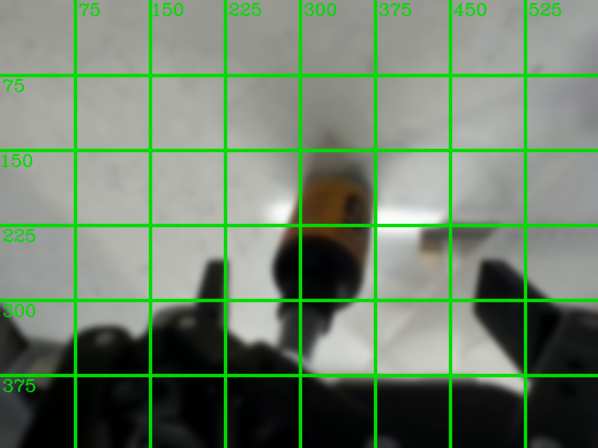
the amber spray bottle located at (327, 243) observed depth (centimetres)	23.5
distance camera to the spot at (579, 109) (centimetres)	23.6
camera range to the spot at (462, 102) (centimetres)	24.6
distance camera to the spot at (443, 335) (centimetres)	34.1
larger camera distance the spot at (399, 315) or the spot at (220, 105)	spot at (399, 315)
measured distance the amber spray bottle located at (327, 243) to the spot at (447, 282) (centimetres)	11.6
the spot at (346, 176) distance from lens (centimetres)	28.8
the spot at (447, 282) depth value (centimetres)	31.1
